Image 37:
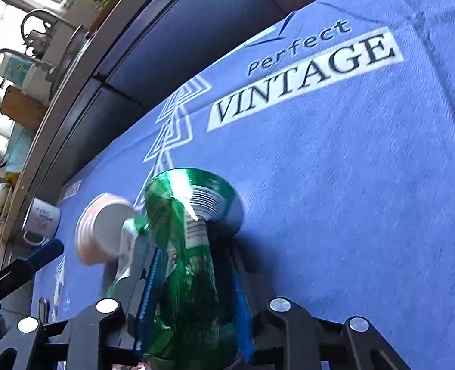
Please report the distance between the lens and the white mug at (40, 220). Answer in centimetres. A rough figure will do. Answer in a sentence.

The white mug at (40, 220) sits about 53 cm away.

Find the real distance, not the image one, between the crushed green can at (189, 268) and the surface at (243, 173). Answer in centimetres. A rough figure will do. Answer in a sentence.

My estimate is 10 cm.

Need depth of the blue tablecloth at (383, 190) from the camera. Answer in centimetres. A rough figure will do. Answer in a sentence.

The camera is 11 cm from the blue tablecloth at (383, 190).

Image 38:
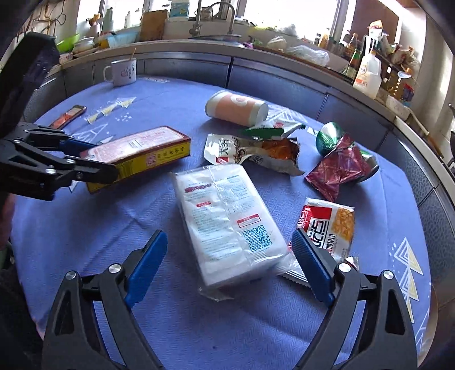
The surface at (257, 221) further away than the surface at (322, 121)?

No.

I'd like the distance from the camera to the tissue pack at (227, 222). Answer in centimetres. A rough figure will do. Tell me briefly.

Maybe 12 cm.

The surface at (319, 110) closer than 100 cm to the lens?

Yes.

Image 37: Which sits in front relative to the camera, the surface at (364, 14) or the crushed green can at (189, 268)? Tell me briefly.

The crushed green can at (189, 268).

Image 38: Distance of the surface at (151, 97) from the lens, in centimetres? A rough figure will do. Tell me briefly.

Estimated at 34 cm.

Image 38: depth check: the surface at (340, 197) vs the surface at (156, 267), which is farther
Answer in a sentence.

The surface at (340, 197), it's more distant.

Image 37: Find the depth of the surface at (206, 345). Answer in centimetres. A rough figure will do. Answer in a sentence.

The camera is 9 cm from the surface at (206, 345).

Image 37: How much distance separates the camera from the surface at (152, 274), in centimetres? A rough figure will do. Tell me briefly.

9 cm.

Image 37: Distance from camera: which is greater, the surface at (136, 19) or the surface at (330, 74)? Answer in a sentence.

The surface at (136, 19) is further.

